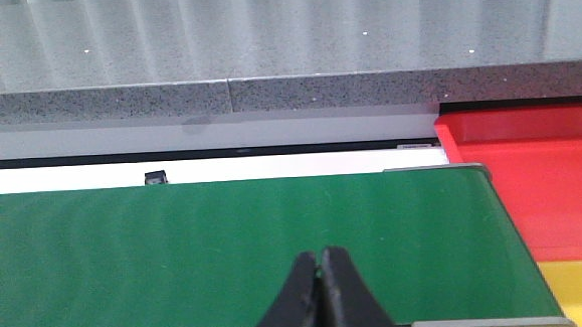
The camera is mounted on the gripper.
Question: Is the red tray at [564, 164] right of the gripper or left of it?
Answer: Right.

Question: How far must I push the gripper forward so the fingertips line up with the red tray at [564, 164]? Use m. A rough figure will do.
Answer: 0.36 m.

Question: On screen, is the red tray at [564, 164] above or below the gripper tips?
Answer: Above.

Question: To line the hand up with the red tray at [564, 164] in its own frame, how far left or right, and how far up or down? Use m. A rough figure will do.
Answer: Right: 0.24 m, down: 0.11 m.

